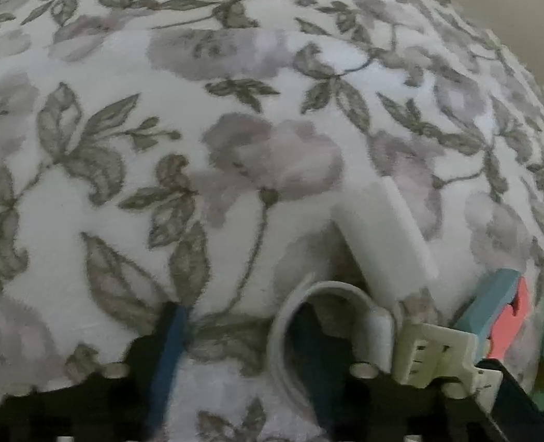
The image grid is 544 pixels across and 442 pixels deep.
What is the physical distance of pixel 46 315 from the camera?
10.5 centimetres

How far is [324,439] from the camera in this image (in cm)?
11.9

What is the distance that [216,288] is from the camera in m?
0.13

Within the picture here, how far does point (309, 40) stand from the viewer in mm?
160

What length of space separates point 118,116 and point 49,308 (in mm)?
95

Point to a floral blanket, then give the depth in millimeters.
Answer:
(133,108), 139 millimeters

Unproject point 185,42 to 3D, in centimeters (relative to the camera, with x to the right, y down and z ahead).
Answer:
(-4.3, -9.5, 14.6)

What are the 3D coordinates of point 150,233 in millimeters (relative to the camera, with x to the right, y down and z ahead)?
(-50, 5, 126)

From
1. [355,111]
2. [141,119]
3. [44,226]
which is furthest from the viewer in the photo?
[355,111]

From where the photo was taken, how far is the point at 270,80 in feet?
0.53

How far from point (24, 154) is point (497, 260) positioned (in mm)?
279

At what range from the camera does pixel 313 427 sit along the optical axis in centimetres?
11.9

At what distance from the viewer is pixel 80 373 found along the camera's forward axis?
102mm

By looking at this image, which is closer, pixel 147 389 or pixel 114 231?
pixel 147 389

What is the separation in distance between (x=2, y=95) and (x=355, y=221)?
195mm

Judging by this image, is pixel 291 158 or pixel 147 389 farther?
pixel 291 158

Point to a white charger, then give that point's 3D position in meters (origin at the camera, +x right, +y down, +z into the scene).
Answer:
(385,232), at (0.040, 0.004, 0.108)

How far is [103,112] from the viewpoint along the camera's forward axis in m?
0.14

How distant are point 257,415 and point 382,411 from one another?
0.07 m

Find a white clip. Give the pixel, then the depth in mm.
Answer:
(434, 354), 108 mm
